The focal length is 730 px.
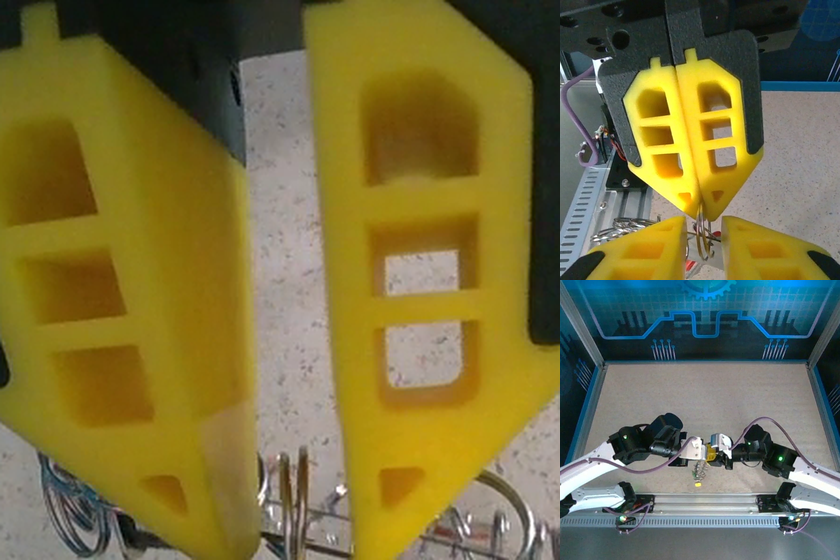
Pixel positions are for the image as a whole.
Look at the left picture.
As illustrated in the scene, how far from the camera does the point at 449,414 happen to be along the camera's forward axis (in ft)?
0.24

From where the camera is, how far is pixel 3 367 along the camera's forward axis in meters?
0.08

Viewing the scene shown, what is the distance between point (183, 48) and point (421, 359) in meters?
0.27

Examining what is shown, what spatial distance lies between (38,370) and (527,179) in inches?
2.08

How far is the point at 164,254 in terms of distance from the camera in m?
0.08

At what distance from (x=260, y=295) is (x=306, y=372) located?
0.159 feet

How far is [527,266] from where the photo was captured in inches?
2.70

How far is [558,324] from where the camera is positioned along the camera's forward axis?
2.73 inches

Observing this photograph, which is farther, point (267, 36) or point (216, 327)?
point (267, 36)

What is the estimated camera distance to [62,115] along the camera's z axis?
70 mm

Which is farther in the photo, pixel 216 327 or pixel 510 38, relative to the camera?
pixel 216 327

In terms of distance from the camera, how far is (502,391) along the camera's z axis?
0.07 meters

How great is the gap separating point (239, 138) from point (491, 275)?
0.06m

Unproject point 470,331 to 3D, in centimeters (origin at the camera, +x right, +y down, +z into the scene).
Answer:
(1.9, 0.5, 7.3)

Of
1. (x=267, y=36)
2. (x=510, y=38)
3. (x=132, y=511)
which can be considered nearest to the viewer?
(x=510, y=38)

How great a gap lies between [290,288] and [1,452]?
0.18m

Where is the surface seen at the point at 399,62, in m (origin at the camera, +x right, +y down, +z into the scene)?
(0.010, -0.019, 0.064)

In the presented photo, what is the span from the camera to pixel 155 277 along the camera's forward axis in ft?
0.24

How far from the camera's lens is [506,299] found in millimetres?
70

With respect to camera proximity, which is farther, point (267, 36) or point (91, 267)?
point (267, 36)

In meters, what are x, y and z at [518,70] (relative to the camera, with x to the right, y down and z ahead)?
(0.020, -0.018, 0.063)

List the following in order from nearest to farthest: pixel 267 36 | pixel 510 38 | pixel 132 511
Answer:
pixel 510 38 → pixel 132 511 → pixel 267 36
